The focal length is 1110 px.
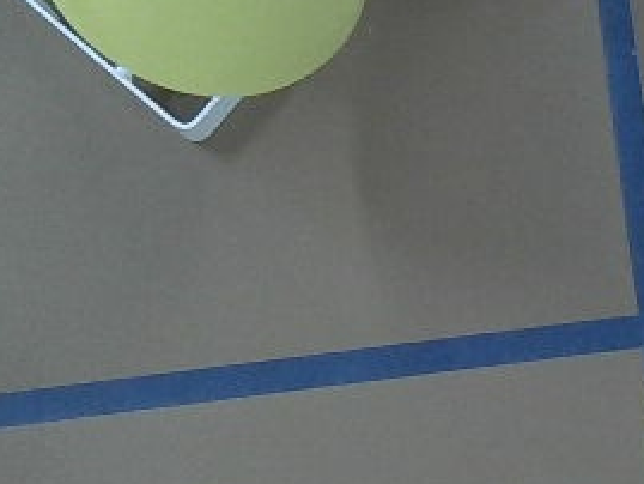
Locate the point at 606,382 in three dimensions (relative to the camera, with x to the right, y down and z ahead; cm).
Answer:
(8.3, 4.1, 31.9)

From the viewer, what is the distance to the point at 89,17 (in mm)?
252

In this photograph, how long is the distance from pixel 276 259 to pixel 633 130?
11.3cm

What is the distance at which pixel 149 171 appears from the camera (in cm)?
34.5

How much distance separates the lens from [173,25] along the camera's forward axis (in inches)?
9.42

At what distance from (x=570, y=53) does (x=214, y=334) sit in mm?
135

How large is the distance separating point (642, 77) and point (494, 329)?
0.290 ft

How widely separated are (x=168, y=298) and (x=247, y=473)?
0.056m

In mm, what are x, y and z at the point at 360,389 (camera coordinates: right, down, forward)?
(11, 43, 327)

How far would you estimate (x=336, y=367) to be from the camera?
32.9cm

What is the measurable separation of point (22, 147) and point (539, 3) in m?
0.160

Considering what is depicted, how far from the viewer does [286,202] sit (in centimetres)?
33.9

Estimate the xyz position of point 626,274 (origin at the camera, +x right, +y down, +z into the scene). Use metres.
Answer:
(0.090, 0.009, 0.324)

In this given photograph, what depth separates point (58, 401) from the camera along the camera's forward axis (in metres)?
0.336

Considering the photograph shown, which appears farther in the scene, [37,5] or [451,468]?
[37,5]

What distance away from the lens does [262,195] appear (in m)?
0.340

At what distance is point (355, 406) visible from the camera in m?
0.326

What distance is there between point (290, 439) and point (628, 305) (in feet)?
0.352

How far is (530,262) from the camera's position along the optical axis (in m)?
0.327

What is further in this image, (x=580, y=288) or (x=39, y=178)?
(x=39, y=178)

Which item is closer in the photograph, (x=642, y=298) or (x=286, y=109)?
(x=642, y=298)
